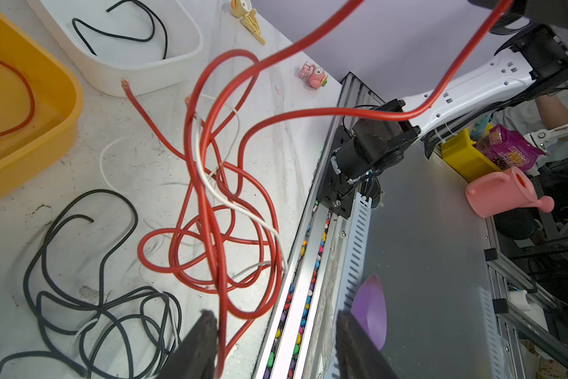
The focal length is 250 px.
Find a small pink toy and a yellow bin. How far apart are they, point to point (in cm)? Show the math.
Small pink toy: pixel (312, 71), depth ≈ 54.1 cm
Yellow bin: pixel (461, 155), depth ≈ 71.6 cm
Difference across the image ≈ 47.3 cm
Depth difference = 71.6 - 54.1 = 17.5 cm
Distance = √(difference across the image² + depth difference²) = √(47.3² + 17.5²) = 50.4 cm
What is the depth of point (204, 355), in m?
0.07
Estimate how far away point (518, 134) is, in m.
0.66
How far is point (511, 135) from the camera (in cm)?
66.4
